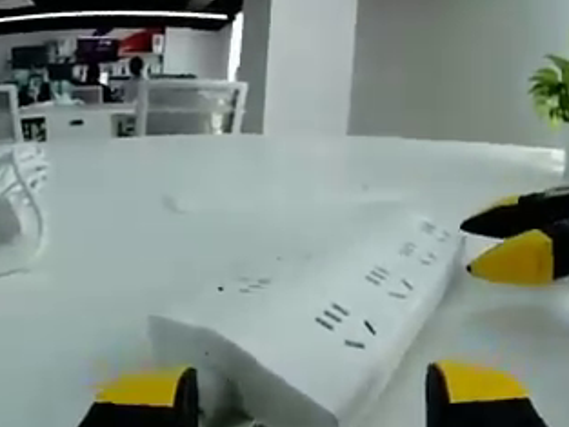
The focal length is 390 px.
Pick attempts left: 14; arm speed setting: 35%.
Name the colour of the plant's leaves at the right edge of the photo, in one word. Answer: Green
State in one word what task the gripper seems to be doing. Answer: Grasping
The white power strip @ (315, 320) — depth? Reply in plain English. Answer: The depth at the white power strip @ (315, 320) is 0.14 m.
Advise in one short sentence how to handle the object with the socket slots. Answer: Grip it firmly by its sides and keep anything metal out of the slots.
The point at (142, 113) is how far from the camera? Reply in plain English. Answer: From where the picture was taken, the point at (142, 113) is about 1.38 m away.
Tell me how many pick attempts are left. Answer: 14 pick attempts
